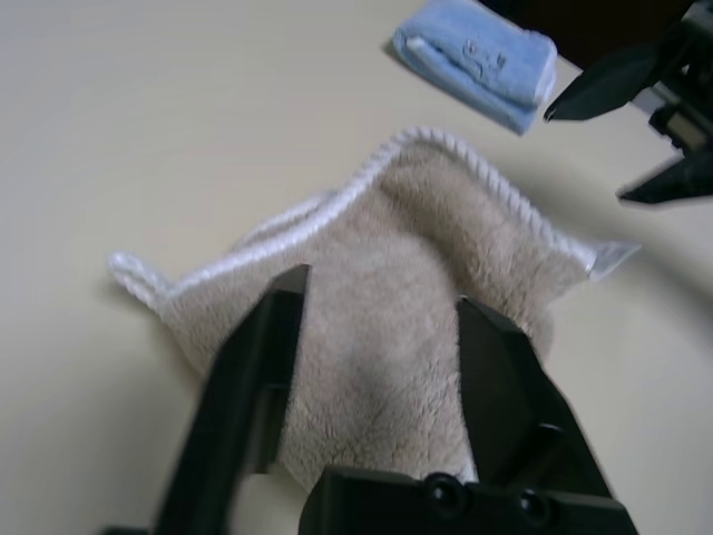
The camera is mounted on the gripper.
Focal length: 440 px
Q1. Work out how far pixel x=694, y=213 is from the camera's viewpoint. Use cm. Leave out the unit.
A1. 44.4

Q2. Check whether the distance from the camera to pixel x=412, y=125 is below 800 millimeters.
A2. yes

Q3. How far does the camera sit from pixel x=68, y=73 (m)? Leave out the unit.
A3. 0.276

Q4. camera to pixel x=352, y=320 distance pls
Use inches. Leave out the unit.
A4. 8.7

